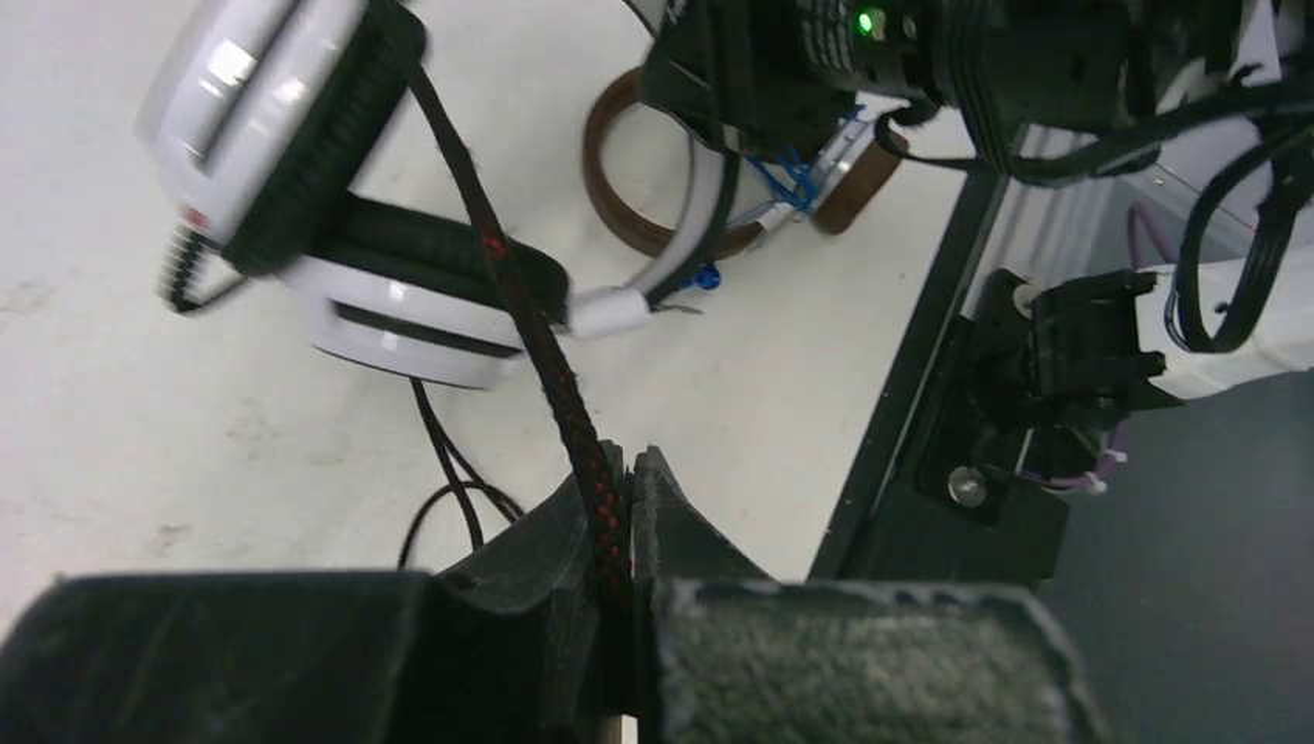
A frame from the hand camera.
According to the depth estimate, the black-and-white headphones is 0.197 meters from the camera.
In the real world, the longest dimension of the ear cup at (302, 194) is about 0.087 meters.
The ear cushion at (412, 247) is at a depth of 0.222 meters.
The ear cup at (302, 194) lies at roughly 0.209 meters from the camera.
